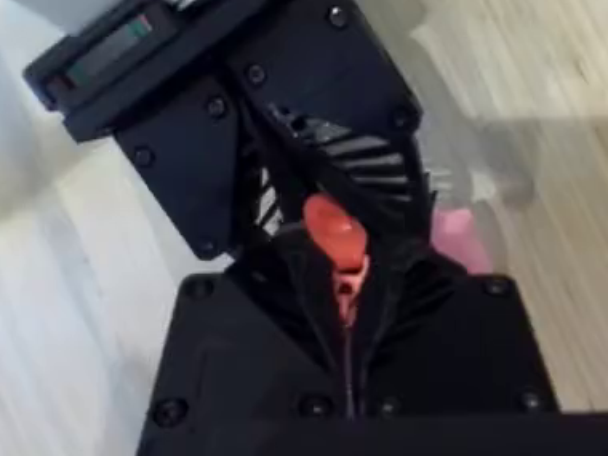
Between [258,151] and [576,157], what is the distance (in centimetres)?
15.8

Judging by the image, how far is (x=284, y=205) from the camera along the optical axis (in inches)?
7.60

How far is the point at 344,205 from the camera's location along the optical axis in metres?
0.19

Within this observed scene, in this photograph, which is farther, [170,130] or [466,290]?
[170,130]

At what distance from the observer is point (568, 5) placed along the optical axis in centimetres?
25.4

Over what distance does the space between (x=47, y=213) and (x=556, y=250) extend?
0.929 ft

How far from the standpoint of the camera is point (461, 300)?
0.510 ft

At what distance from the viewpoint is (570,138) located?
26.1cm

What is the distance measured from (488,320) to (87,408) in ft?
0.96

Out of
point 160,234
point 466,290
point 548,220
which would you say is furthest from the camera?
point 160,234

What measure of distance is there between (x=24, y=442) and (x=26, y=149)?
182mm

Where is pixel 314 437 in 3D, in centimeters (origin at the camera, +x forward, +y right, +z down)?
(11.4, 0.2, 4.0)

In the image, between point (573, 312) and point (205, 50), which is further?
point (573, 312)

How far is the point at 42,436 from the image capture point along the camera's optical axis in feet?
1.24

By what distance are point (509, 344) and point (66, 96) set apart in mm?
142

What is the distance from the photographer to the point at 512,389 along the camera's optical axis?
132 millimetres

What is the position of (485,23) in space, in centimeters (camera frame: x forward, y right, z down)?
(26.6, 8.5, -9.6)

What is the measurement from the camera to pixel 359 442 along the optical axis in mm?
112

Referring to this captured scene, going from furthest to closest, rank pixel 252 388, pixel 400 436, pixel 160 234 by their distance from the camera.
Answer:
1. pixel 160 234
2. pixel 252 388
3. pixel 400 436

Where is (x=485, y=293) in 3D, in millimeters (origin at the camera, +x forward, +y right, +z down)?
(157, 49, 18)

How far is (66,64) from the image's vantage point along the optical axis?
0.17 metres

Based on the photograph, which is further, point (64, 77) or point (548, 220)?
point (548, 220)

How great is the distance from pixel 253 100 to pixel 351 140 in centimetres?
3.3
